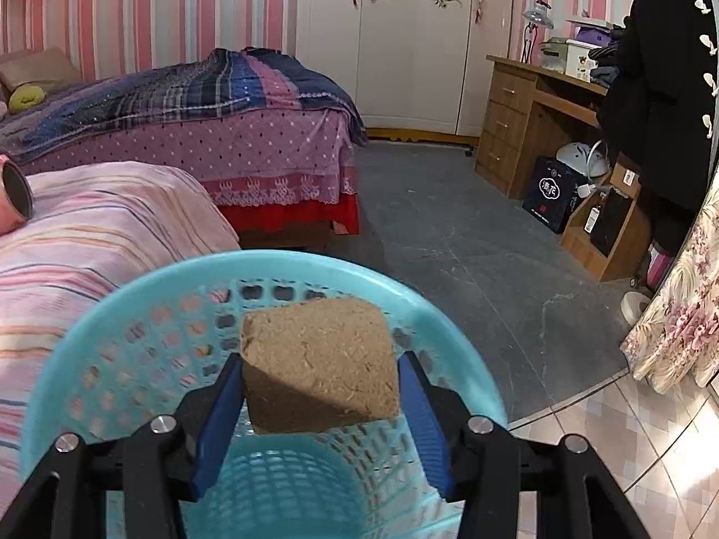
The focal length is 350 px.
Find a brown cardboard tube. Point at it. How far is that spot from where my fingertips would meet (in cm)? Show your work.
Where the fingertips would meet: pixel (322, 363), depth ≈ 12.9 cm
Brown cardboard tube: pixel (319, 365), depth ≈ 11.6 cm
Forward = object depth - fingertip depth = 11.6 - 12.9 = -1.3 cm
Right of the fingertips ≈ -0.1 cm
Down from the fingertips ≈ -0.3 cm
Distance = √(forward² + right² + down²) = √((-1.3)² + (-0.1)² + (-0.3)²) = 1.3 cm
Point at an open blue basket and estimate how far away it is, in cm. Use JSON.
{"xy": [152, 315], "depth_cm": 21.6}
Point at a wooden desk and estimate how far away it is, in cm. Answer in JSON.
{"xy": [537, 125], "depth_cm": 138.1}
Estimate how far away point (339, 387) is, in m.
0.114
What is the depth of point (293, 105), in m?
0.787
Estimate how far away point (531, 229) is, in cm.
136.8
